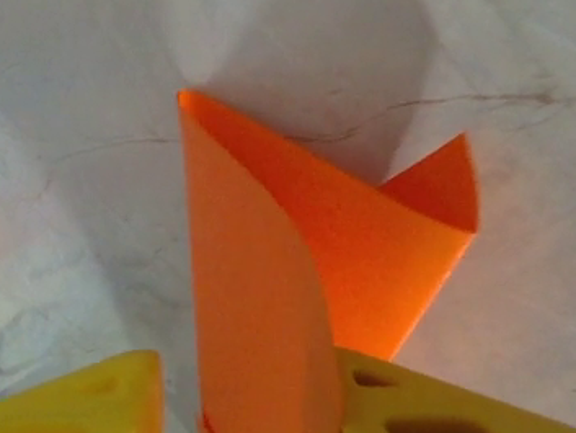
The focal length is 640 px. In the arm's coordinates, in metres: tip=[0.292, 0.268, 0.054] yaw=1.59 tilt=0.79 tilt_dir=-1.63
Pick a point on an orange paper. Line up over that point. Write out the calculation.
Orange paper: pixel (366, 272)
Going straight down, the gripper lands at: (360, 289)
Gap right in the image ≈ 0.000 m
Gap up in the image ≈ 0.004 m
Image right, in the arm's axes = (cos(yaw), sin(yaw)) = (cos(1.59), sin(1.59)) = (-0.019, 1.000)
Image up, in the arm's axes = (-sin(yaw), cos(yaw)) = (-1.000, -0.019)
Move = gap right · image right + gap up · image up = 0.000 · (-0.019, 1.000) + 0.004 · (-1.000, -0.019) = (-0.004, 0.000) m
Goal = tip + move = (0.292, 0.268) + (-0.004, 0.000) = (0.288, 0.268) m
Distance to move = √((-0.004)² + 0.000²) = 0.004 m
Already lined up (within 0.02 m)? 0.004 < 0.02, so yes
